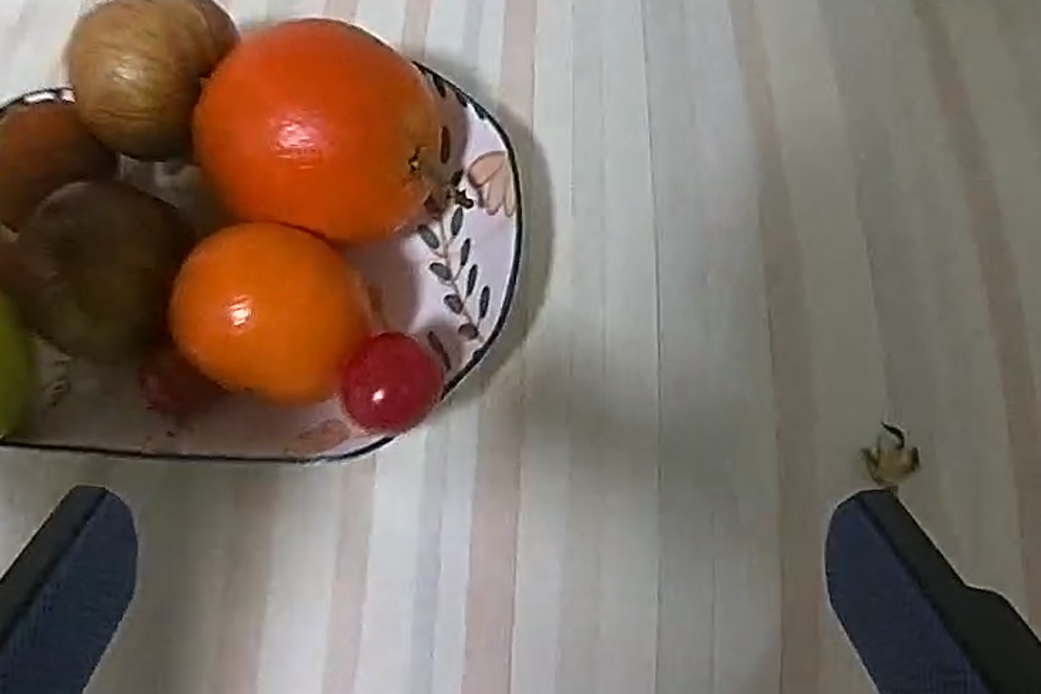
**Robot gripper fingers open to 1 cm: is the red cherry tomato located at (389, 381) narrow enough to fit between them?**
no

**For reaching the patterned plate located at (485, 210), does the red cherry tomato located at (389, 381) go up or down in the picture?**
up

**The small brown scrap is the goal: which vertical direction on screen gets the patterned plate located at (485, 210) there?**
down

